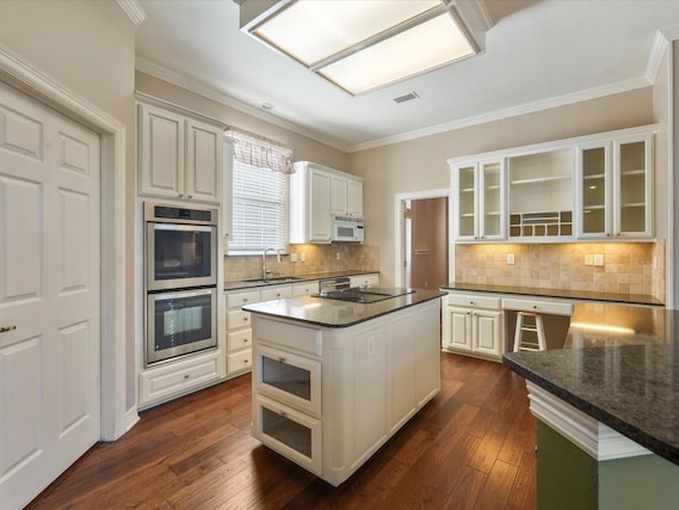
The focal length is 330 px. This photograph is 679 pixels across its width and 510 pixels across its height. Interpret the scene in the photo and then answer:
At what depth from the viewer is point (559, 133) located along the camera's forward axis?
364 centimetres

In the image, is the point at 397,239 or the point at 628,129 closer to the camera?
the point at 628,129

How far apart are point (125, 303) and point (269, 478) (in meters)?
1.55

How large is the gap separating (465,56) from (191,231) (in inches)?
97.7

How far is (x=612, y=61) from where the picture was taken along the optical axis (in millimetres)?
2907

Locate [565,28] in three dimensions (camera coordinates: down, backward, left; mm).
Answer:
(-1771, -2482, -1765)

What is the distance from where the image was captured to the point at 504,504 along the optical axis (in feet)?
5.33

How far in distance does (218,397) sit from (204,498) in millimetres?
1233

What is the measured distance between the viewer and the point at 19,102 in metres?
1.67

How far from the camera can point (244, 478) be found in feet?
6.14

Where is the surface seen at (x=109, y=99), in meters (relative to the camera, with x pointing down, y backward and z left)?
(-1.03, -2.24, 1.53)

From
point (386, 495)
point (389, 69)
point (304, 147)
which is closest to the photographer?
point (386, 495)

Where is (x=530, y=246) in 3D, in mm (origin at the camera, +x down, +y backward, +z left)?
(-101, -3794, -2274)

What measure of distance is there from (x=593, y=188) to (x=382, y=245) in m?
2.81

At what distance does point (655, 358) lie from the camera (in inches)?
35.8

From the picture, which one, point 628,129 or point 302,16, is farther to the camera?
point 628,129

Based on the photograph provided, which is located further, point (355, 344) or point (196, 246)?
point (196, 246)

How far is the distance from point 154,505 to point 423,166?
4.52m

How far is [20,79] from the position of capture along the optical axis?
1.56 metres

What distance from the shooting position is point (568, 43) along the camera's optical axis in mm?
2669

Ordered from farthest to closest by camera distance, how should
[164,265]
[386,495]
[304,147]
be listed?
[304,147], [164,265], [386,495]

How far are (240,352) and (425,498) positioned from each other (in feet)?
7.13

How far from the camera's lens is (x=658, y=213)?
2870 millimetres
